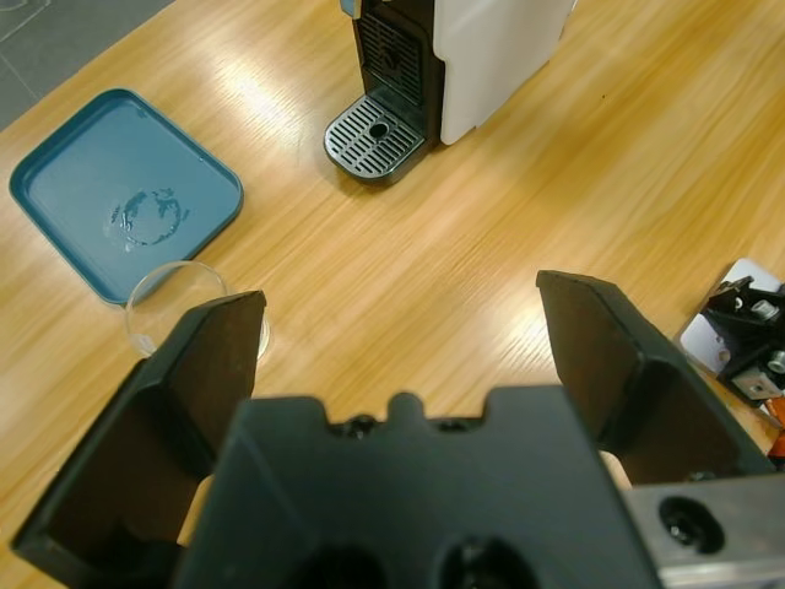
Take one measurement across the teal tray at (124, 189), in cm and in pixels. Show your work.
Real size ≈ 17.1 cm
Edges: (59, 251), (188, 137)
Size in the image = √((188 - 59)² + (251 - 137)²) = 172 px
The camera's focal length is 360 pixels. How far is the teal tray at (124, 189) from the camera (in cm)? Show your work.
Depth = focal length · real size / size in the image = 360 · 17.1 / 172 = 35.8 cm
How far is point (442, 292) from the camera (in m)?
0.333
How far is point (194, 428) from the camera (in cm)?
8.0
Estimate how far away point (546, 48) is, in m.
0.371
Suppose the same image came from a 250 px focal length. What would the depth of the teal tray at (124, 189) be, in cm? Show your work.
Depth = focal length · real size / size in the image = 250 · 17.1 / 172 = 24.9 cm
